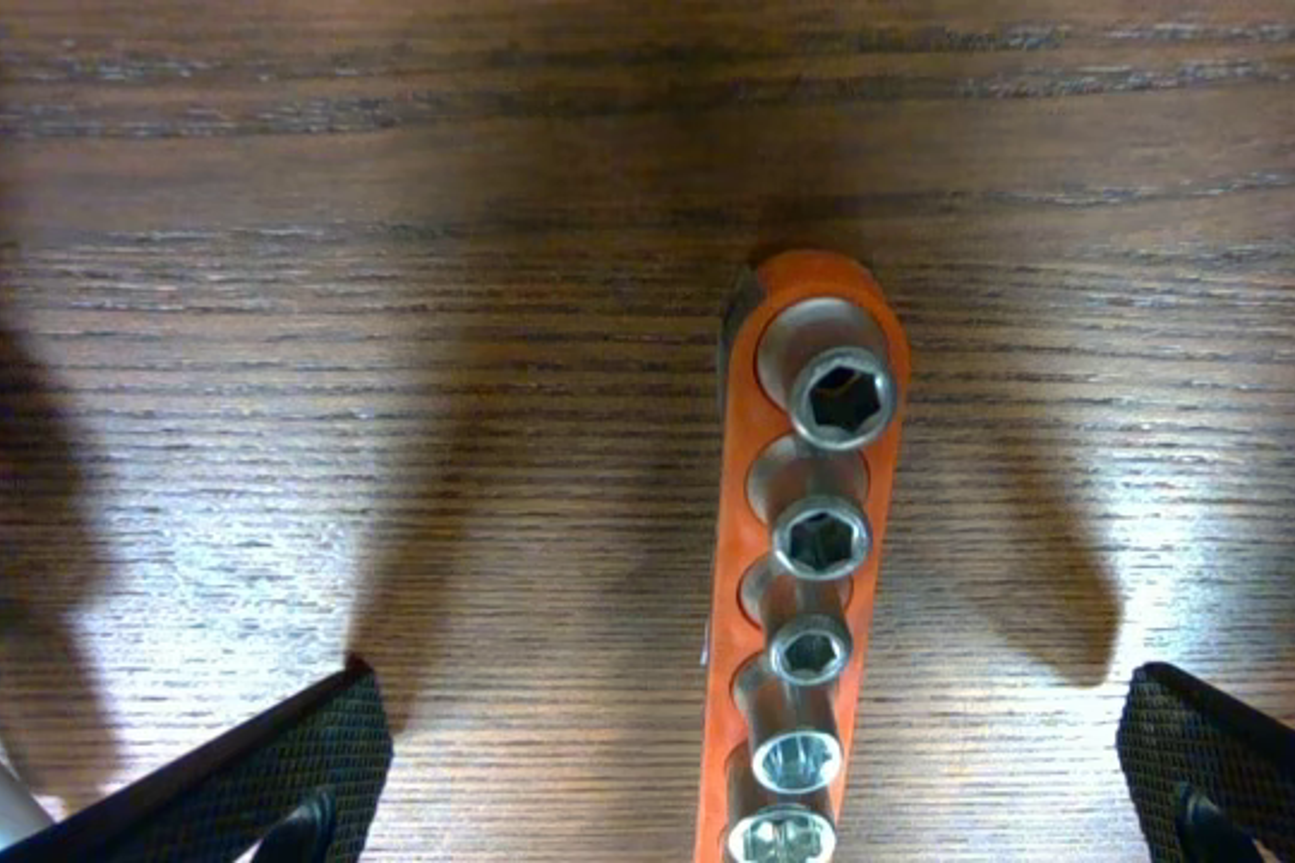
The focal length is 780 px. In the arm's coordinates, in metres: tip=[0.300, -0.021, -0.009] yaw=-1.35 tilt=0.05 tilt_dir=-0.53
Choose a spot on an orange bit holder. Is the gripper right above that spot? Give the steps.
Orange bit holder: pixel (797, 276)
Going straight down, the gripper lands at: (752, 708)
Gap right in the image ~ 0.003 m
Gap up in the image ~ 0.055 m
Image right, in the arm's axes = (cos(yaw), sin(yaw)) = (cos(-1.35), sin(-1.35)) = (0.219, -0.976)
Image up, in the arm's axes = (-sin(yaw), cos(yaw)) = (0.976, 0.219)
Move = gap right * image right + gap up * image up = 0.003 * (0.219, -0.976) + 0.055 * (0.976, 0.219) = (0.054, 0.009) m
Goal = tip + move = (0.300, -0.021) + (0.054, 0.009) = (0.354, -0.012) m
Length of the move = sqrt(0.054**2 + 0.009**2) = 0.055 m
Lined up (within 0.02 m)? 0.055 >= 0.02, so no
